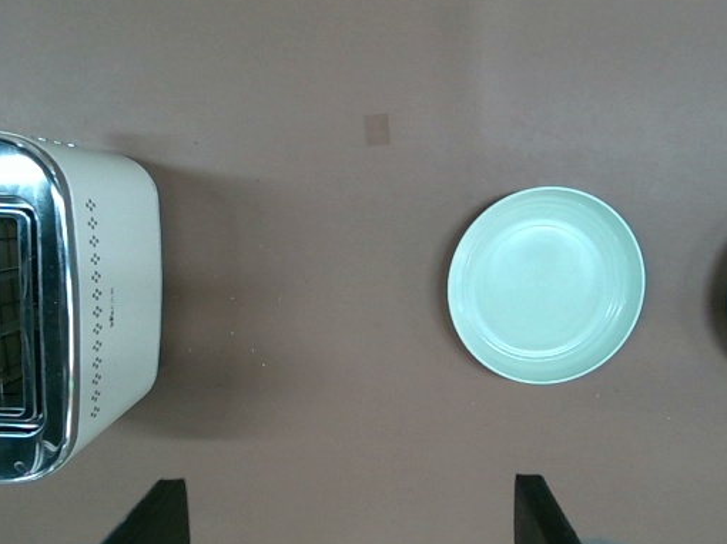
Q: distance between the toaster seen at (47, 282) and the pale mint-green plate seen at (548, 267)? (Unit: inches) ~17.1 inches
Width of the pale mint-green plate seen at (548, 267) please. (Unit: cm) Just about 20.0 centimeters.
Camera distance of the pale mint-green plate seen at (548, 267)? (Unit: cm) Maybe 56.0 centimeters.
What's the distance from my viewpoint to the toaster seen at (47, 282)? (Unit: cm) That's 37.2 centimeters.
